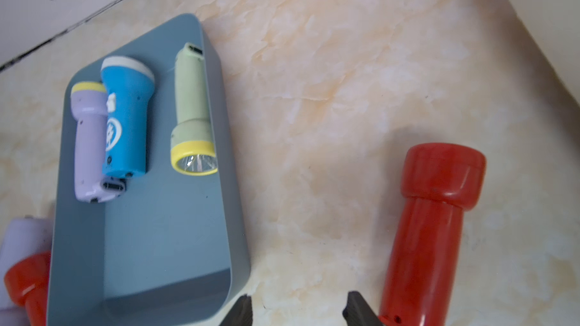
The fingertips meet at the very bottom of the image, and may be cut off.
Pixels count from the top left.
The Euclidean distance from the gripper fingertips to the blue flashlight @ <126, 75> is 272 millimeters.
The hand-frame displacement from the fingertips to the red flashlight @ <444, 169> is 89 millimeters right, 37 millimeters up and 62 millimeters forward.
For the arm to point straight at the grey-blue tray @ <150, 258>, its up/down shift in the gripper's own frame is 73 millimeters down.
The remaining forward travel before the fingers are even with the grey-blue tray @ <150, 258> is 103 millimeters.
